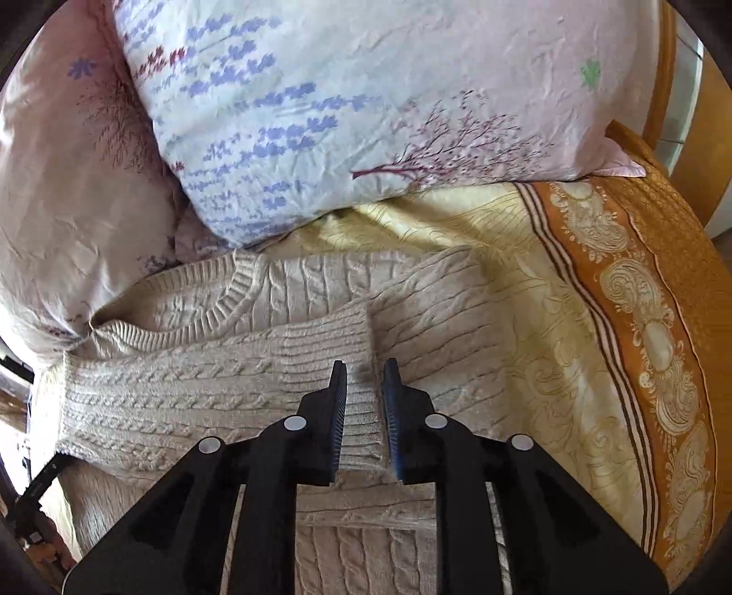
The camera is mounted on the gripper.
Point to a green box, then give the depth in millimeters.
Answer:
The camera can't see the green box from here.
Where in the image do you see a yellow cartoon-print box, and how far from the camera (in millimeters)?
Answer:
I'd need a view that shows the yellow cartoon-print box, and this one doesn't.
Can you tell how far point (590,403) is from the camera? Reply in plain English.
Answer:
It's about 112 mm away.
